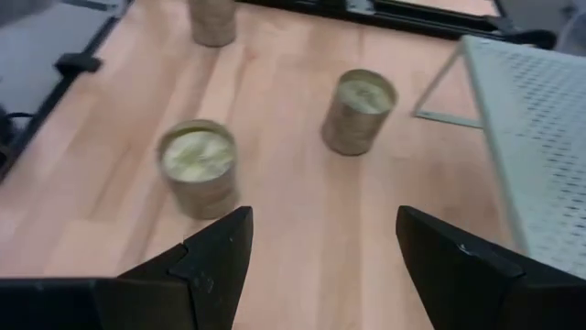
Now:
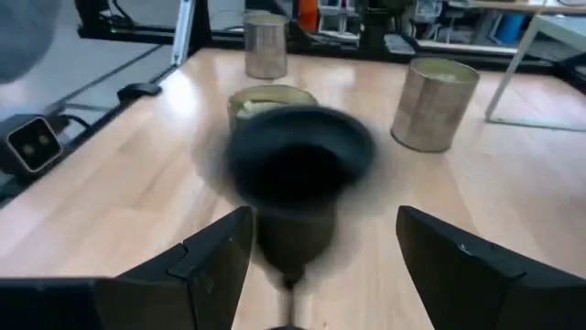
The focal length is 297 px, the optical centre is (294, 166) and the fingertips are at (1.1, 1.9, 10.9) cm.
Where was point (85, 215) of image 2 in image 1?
[48, 228]
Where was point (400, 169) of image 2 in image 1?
[321, 173]
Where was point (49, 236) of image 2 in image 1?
[19, 250]
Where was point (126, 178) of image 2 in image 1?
[80, 183]
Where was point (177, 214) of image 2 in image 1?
[127, 226]
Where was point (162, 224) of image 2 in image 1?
[115, 236]
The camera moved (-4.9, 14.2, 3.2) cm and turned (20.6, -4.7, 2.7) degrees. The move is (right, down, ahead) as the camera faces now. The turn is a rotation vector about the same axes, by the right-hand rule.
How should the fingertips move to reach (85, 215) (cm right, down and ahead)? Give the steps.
Match in image 1: (48, 228)
Lens distortion: small
With the camera's turn undone = (48, 228) rotated by (-20.6, 4.7, -2.7) degrees = (58, 358)
Disparity in y = 358 - 215 = 143 px
Pixels from centre = 358 - 166 = 192 px
Depth = (focal length × move down - pixels from centre × move ahead) / disparity = (297 × 14.2 - 192 × 3.2) / 143 = (4217.4 - 614.4) / 143 = 3603 / 143 = 25.2 cm
Right of the camera ≈ -17.9 cm
Down from the camera ≈ 4.2 cm
From the fingertips = (right, down, depth) - fingertips = (-17.9, 4.2, 25.2) - (1.1, 1.9, 10.9) = (-19.0, 2.3, 14.3) cm
Is that point where the fingertips would close? no
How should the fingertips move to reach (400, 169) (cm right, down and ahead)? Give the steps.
Match in image 1: (321, 173)
Lens distortion: small
With the camera's turn undone = (321, 173) rotated by (-20.6, 4.7, -2.7) degrees = (352, 284)
Disparity in y = 284 - 169 = 115 px
Pixels from centre = 284 - 166 = 118 px
Depth = (focal length × move down - pixels from centre × move ahead) / disparity = (297 × 14.2 - 118 × 3.2) / 115 = (4217.4 - 377.6) / 115 = 3839.8 / 115 = 33.4 cm
Right of the camera = (x - centre x) × depth / focal length = (400 - 294) × 33.4 / 297 = 11.9 cm
Down from the camera = (y - centre y) × depth / focal length = (169 - 166) × 33.4 / 297 = 0.3 cm
From the fingertips = (right, down, depth) - fingertips = (11.9, 0.3, 33.4) - (1.1, 1.9, 10.9) = (10.8, -1.6, 22.5) cm
Is that point where the fingertips would close? no
